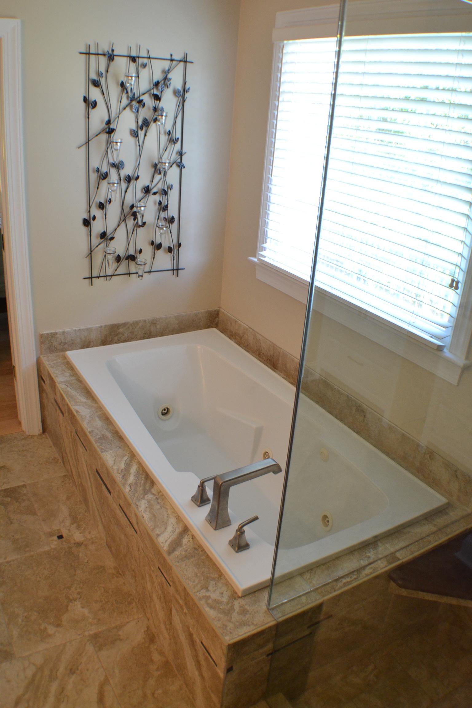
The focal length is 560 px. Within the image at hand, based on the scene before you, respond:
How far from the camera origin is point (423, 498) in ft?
3.82

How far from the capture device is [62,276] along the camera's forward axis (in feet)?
9.41

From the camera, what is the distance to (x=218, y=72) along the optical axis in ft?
9.59

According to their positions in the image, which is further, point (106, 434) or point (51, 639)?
point (106, 434)

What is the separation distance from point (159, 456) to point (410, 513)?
1.22 m

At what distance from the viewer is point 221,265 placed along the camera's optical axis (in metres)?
3.35

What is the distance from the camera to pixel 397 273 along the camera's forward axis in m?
1.14

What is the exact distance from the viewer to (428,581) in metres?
1.14

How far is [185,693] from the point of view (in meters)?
1.80

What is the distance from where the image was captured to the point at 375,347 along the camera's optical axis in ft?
3.92

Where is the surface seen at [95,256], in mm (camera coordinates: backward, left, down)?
(-2912, 736, -509)

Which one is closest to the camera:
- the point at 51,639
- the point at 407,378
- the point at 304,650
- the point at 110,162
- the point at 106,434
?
the point at 407,378

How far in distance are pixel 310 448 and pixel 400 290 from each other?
463 millimetres

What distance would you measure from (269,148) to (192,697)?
7.71ft

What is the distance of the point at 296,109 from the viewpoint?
2547mm

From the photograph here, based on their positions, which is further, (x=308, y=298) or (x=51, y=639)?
(x=51, y=639)

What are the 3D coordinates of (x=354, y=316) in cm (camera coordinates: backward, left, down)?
(-121, -26, -8)

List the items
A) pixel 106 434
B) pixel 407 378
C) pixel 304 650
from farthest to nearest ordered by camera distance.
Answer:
pixel 106 434 → pixel 304 650 → pixel 407 378

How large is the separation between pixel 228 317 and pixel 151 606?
71.0 inches

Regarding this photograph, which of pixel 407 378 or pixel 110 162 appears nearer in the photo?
pixel 407 378

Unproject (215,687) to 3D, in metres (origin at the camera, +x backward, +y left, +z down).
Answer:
(-1.59, 0.06, 0.95)

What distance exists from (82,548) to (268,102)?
2.25 meters

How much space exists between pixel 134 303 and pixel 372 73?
7.29 feet
